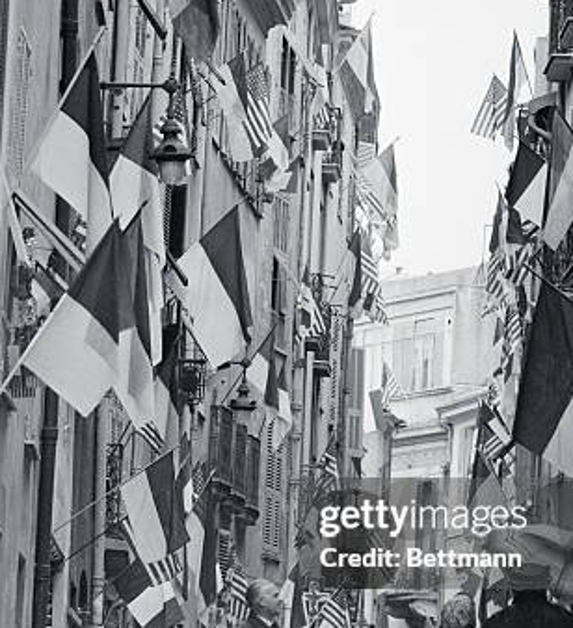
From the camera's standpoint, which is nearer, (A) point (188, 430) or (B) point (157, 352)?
(B) point (157, 352)

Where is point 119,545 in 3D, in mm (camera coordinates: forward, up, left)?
(39733, -2869, 2063)

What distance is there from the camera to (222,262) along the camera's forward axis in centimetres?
2445

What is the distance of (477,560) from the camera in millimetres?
54197

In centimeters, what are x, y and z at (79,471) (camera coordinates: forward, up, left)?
(3405, -167, 220)

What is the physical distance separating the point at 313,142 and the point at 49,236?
50096mm

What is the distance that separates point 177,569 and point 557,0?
3031 cm

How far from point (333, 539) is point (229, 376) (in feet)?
25.0

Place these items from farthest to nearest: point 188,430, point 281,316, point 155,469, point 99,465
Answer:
point 281,316, point 188,430, point 99,465, point 155,469

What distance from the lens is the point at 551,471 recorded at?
52.6 m

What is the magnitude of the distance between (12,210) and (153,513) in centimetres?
451

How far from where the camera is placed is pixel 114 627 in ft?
141

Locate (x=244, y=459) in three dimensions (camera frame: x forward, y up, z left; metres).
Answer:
(60.41, -2.75, 0.79)

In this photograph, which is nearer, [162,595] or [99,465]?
[162,595]

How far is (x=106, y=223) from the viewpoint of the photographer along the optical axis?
21.0m

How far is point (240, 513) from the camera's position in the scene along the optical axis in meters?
61.5

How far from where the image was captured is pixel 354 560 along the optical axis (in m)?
62.0

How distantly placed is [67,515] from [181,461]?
1558 millimetres

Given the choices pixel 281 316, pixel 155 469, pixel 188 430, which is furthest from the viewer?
pixel 281 316

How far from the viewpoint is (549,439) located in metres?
25.0

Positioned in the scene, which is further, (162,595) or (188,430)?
(188,430)

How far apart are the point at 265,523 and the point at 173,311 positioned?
80.6 feet

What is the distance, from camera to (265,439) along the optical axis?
222 feet
